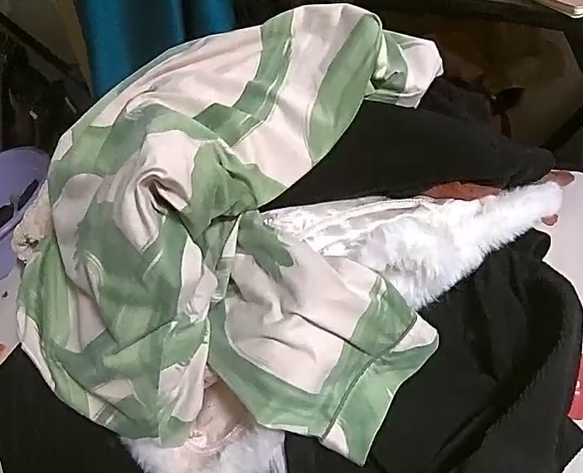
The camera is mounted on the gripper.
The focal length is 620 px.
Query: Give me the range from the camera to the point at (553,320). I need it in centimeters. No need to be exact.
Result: 44 centimeters
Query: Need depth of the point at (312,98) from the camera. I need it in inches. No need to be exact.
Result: 20 inches
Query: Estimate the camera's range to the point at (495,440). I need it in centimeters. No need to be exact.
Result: 42 centimeters
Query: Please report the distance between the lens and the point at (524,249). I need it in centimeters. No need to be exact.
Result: 55 centimeters
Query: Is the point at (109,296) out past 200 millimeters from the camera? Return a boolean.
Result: True
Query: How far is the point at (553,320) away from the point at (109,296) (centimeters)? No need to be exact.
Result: 34 centimeters
